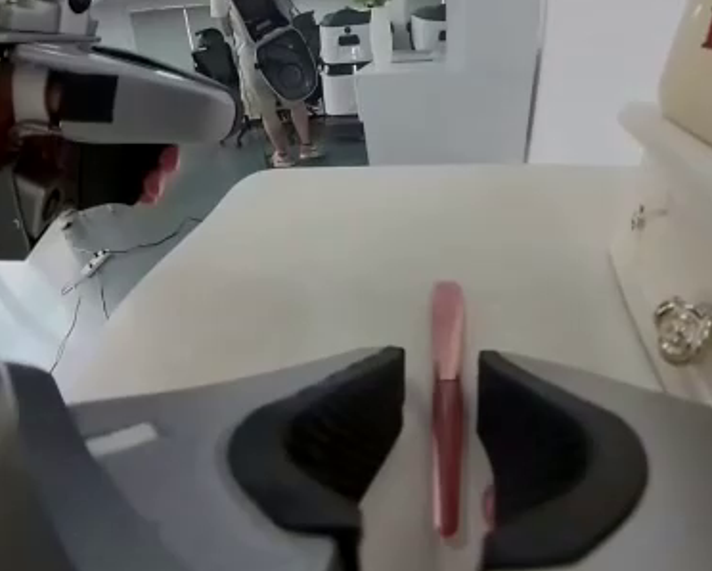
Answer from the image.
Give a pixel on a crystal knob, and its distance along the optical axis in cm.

<691, 330>, 6.4 cm

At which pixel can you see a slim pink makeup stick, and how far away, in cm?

<443, 389>, 12.3 cm

